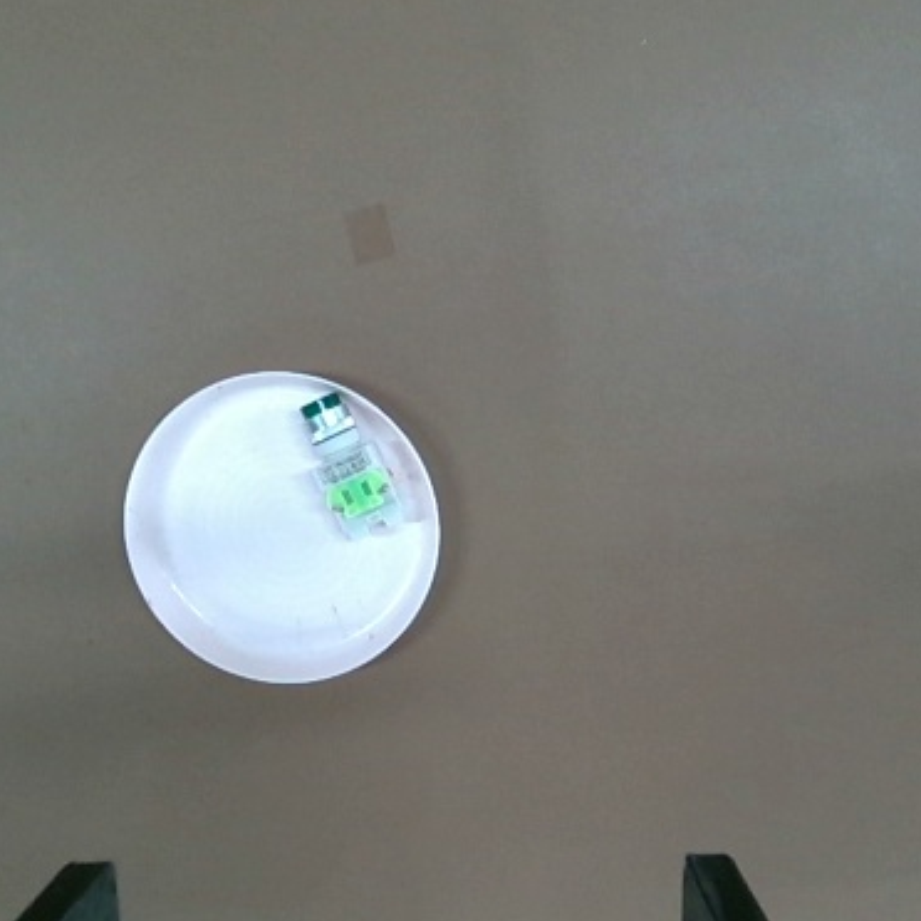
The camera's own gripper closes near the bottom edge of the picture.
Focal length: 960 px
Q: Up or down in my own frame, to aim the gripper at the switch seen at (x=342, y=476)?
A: Up
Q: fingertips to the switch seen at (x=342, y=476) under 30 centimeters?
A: No
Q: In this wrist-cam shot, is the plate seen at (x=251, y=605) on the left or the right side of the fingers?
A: Left
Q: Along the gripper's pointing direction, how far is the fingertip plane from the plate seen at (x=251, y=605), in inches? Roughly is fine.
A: 16 inches
